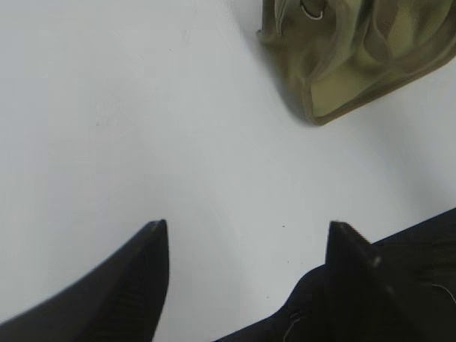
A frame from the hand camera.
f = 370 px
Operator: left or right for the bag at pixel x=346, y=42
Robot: right
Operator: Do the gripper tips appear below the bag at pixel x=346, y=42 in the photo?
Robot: yes
